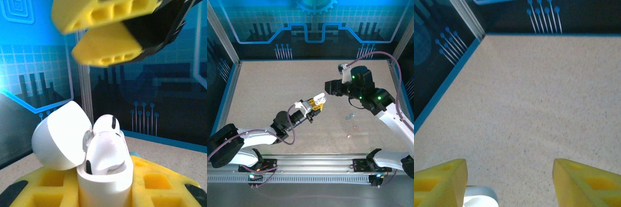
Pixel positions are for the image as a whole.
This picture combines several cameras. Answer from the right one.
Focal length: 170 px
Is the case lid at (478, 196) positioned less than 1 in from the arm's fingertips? nope
